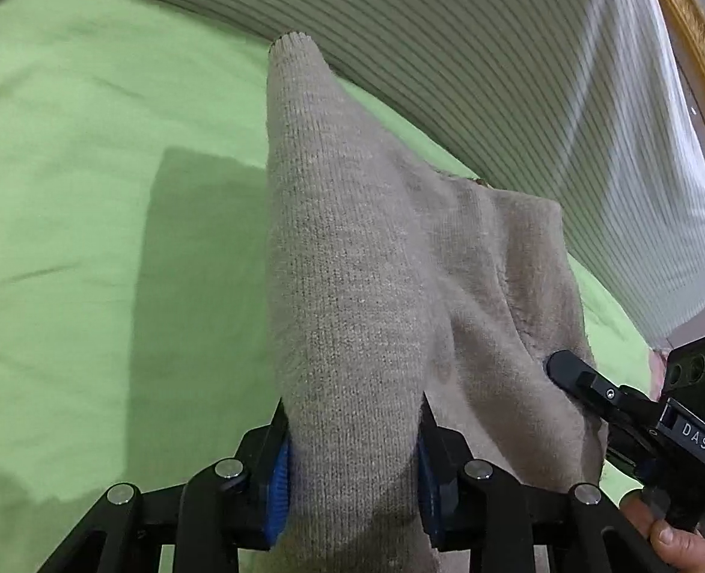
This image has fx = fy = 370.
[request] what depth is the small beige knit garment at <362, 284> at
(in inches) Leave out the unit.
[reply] 4.2
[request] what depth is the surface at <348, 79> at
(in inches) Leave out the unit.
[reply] 12.5
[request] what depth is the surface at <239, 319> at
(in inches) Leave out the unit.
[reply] 8.4
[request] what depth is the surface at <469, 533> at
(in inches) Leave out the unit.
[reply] 2.4
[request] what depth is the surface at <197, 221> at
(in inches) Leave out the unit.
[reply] 8.3
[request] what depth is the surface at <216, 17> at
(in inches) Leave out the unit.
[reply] 10.1
